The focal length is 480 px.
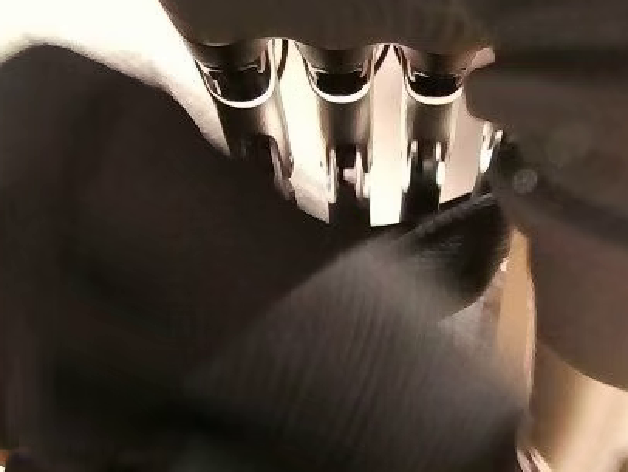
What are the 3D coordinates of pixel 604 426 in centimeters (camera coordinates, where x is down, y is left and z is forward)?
(3.1, -4.8, 7.3)

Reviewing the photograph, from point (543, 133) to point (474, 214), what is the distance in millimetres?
50

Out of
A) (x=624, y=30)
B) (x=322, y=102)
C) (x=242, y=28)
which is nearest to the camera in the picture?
(x=624, y=30)

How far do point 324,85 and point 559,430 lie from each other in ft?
0.326

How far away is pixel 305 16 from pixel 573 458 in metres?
0.084

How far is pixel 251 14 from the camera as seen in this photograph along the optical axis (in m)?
0.088

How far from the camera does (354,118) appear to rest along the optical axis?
140 millimetres

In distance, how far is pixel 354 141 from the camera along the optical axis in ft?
0.477

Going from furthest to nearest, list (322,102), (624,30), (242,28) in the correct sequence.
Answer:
(322,102) > (242,28) > (624,30)

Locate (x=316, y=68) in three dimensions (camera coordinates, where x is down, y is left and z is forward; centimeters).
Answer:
(-3.9, -0.1, 12.1)

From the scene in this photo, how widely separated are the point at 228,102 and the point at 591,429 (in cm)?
11.5

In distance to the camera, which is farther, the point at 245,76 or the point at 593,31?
the point at 245,76

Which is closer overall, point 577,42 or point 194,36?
point 577,42

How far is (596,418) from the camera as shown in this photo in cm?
7.3

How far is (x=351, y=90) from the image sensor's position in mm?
133

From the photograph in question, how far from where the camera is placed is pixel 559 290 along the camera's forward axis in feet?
0.226

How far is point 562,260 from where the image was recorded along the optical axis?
0.066m

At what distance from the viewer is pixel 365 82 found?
0.135m

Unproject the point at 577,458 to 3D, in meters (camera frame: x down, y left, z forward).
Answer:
(0.037, -0.044, 0.073)

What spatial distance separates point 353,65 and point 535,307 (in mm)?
70

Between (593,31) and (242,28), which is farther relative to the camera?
(242,28)

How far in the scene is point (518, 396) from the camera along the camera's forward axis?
87 millimetres
